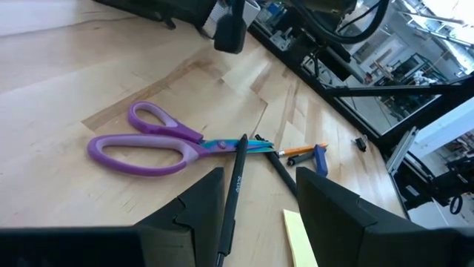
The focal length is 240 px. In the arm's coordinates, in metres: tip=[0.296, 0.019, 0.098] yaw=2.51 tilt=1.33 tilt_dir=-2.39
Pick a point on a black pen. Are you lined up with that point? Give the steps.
Black pen: pixel (235, 180)
Spot straight below the gripper: (160, 263)
Offset right in the picture ~ 0.048 m
Offset up in the picture ~ 0.086 m
Picture right, in the arm's axes = (cos(yaw), sin(yaw)) = (cos(2.51), sin(2.51)) = (-0.807, 0.590)
Picture up, in the arm's axes = (-sin(yaw), cos(yaw)) = (-0.590, -0.807)
Move = offset right * picture right + offset up * picture up = 0.048 * (-0.807, 0.590) + 0.086 * (-0.590, -0.807) = (-0.089, -0.041) m
Goal = tip + move = (0.296, 0.019) + (-0.089, -0.041) = (0.207, -0.022) m
Length of the move = sqrt((-0.089)**2 + (-0.041)**2) = 0.098 m
Lined up (within 0.02 m)? 0.098 >= 0.02, so no
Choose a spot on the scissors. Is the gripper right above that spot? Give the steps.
Scissors: pixel (172, 136)
Spot straight below the gripper: (160, 263)
Offset right in the picture ~ -0.024 m (as if seen from straight overhead; perspective puts the point's pixel right of the landing spot)
Offset up in the picture ~ 0.106 m
Picture right, in the arm's axes = (cos(yaw), sin(yaw)) = (cos(2.51), sin(2.51)) = (-0.807, 0.590)
Picture up, in the arm's axes = (-sin(yaw), cos(yaw)) = (-0.590, -0.807)
Move = offset right * picture right + offset up * picture up = -0.024 * (-0.807, 0.590) + 0.106 * (-0.590, -0.807) = (-0.043, -0.100) m
Goal = tip + move = (0.296, 0.019) + (-0.043, -0.100) = (0.253, -0.081) m
Length of the move = sqrt((-0.043)**2 + (-0.100)**2) = 0.109 m
Lined up (within 0.02 m)? 0.109 >= 0.02, so no
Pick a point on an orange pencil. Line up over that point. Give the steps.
Orange pencil: pixel (298, 150)
Spot straight below the gripper: (160, 263)
Offset right in the picture ~ 0.161 m
Offset up in the picture ~ 0.205 m
Picture right, in the arm's axes = (cos(yaw), sin(yaw)) = (cos(2.51), sin(2.51)) = (-0.807, 0.590)
Picture up, in the arm's axes = (-sin(yaw), cos(yaw)) = (-0.590, -0.807)
Move = offset right * picture right + offset up * picture up = 0.161 * (-0.807, 0.590) + 0.205 * (-0.590, -0.807) = (-0.251, -0.070) m
Goal = tip + move = (0.296, 0.019) + (-0.251, -0.070) = (0.045, -0.051) m
Length of the move = sqrt((-0.251)**2 + (-0.070)**2) = 0.261 m
Already lined up (within 0.02 m)? 0.261 >= 0.02, so no
